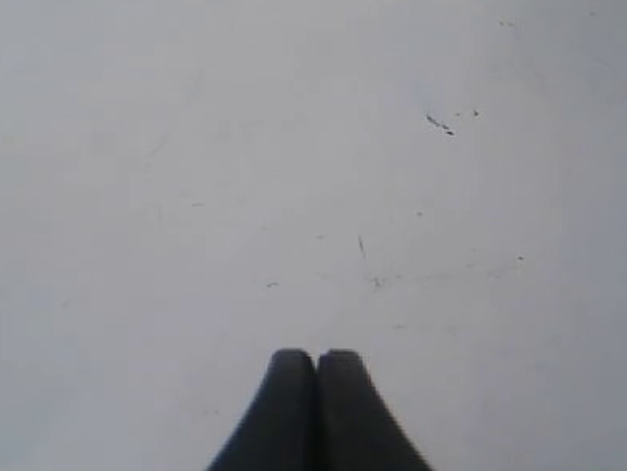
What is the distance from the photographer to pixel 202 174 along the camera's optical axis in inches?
11.46

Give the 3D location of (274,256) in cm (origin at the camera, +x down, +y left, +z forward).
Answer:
(0.7, 1.3, 26.6)

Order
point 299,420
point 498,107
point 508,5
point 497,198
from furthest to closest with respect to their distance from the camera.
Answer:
1. point 508,5
2. point 498,107
3. point 497,198
4. point 299,420

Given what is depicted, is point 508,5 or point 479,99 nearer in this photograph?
point 479,99

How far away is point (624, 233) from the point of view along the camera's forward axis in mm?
278

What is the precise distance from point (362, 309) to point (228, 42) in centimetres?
15.2

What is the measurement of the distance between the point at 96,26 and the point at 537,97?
0.644ft

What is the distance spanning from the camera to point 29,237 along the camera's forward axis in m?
0.270

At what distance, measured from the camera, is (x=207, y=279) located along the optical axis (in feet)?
0.853

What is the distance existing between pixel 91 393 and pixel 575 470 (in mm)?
139

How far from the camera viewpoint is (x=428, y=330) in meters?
0.249

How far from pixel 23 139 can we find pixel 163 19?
92 mm

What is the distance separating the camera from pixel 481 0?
1.209 ft

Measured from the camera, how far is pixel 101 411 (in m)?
0.229

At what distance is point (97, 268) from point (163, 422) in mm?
62

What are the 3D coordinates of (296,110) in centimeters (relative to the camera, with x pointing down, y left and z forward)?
(-5.1, 0.7, 31.5)

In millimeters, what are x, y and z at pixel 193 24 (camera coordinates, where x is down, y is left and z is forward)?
(-96, 55, 353)

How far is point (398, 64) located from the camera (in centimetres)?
33.6

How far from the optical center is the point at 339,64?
13.22 inches

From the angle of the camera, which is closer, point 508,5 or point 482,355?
point 482,355

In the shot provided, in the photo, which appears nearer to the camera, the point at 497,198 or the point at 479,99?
the point at 497,198

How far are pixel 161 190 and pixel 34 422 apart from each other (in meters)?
0.094

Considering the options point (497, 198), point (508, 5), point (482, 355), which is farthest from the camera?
point (508, 5)
